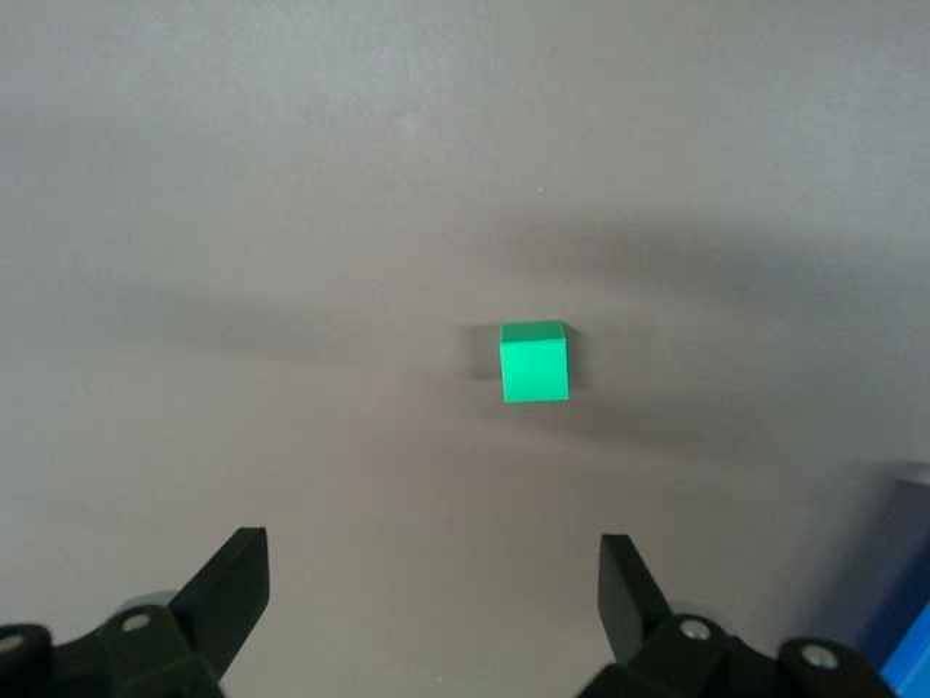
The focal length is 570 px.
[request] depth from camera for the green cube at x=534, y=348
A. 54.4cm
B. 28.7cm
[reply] B
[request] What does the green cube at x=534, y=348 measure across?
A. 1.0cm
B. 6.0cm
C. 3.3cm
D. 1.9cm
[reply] C
